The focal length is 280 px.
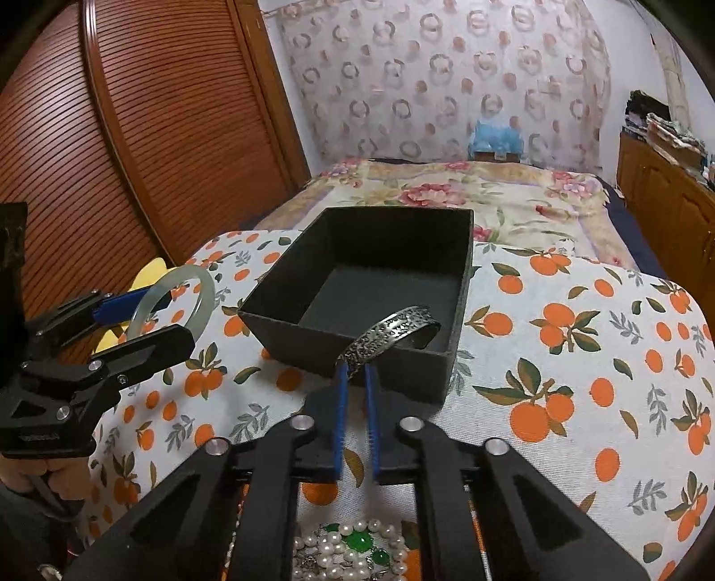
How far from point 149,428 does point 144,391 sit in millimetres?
50

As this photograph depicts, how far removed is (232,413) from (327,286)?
0.433 ft

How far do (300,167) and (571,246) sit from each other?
2.017m

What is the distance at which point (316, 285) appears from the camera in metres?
0.234

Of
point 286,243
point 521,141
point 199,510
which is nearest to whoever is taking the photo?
point 199,510

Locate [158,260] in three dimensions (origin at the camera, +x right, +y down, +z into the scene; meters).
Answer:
(-0.508, -0.107, 0.571)

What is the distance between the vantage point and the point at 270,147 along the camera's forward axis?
1.088 metres

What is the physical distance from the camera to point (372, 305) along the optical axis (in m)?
0.214

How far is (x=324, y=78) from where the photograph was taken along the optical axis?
1.541 m

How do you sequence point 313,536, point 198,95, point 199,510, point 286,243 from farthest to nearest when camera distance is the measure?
point 198,95
point 286,243
point 313,536
point 199,510

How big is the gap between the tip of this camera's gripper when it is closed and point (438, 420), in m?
0.057

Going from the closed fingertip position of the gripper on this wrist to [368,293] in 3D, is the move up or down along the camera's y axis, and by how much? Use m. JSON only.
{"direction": "up", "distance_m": 0.043}

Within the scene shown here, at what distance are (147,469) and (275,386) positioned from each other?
143 mm

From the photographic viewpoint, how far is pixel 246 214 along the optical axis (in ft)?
3.436

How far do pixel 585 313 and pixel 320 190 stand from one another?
1.124 m

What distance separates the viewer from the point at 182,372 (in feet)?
0.702

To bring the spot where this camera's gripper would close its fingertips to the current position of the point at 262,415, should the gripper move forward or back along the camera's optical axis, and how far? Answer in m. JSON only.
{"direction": "forward", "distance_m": 0.040}

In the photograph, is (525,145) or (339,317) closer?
(339,317)

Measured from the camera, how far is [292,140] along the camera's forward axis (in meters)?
1.811

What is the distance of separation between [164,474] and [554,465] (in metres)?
0.262

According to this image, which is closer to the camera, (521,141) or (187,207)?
(187,207)

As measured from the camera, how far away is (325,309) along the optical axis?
0.222 metres

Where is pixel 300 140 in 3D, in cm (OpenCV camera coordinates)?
(-45.0, -130.1, 192.1)

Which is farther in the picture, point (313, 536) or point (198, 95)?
point (198, 95)

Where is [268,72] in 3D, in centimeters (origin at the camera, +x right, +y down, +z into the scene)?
(-62.7, -165.3, 139.2)

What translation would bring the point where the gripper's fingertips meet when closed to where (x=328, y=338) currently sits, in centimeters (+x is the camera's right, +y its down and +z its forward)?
(-1.5, -1.8, 0.6)

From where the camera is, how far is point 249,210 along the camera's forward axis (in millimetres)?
1059
